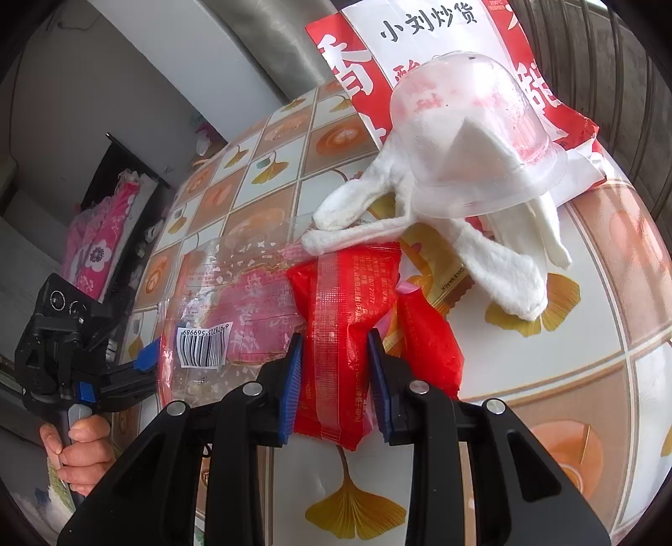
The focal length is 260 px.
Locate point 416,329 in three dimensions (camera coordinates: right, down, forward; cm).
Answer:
(3.6, 2.3, 10.9)

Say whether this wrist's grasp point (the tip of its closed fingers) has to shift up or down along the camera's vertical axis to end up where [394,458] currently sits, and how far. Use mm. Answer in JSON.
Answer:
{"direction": "down", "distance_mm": 47}

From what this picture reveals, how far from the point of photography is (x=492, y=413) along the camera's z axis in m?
0.060

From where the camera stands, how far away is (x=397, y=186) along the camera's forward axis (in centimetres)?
14.0

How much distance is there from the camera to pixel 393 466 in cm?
9.3

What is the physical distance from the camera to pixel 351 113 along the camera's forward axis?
26.3cm

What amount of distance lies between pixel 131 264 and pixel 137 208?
0.470m

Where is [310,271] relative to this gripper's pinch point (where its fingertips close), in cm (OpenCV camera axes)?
(-1.3, -3.9, 0.2)

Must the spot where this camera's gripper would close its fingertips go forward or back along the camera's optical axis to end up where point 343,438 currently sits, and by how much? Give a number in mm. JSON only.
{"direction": "back", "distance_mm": 26}

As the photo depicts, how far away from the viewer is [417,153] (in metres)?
0.101

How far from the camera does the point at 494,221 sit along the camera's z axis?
9.3 cm

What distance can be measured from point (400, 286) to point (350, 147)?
0.162 metres

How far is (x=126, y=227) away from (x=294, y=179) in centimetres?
198.7

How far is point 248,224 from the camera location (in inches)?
9.40

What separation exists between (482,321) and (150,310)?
34.8 centimetres

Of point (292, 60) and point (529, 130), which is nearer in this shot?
point (529, 130)

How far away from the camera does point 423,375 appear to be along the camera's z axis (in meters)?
0.100

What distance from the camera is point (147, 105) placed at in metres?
1.106

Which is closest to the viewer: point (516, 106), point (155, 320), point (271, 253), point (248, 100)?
point (516, 106)

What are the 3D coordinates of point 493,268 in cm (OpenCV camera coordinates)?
(6.3, -0.3, 8.8)

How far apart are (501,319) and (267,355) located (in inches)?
4.85

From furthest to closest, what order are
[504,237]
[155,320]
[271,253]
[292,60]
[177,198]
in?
[292,60], [177,198], [155,320], [271,253], [504,237]

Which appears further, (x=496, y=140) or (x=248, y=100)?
(x=248, y=100)

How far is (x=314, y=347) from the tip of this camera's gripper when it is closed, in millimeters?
24

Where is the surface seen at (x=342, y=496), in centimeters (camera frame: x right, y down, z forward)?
(0.4, 10.9, 9.3)

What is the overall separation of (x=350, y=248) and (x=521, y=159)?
91 mm

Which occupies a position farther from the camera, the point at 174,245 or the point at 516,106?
the point at 174,245
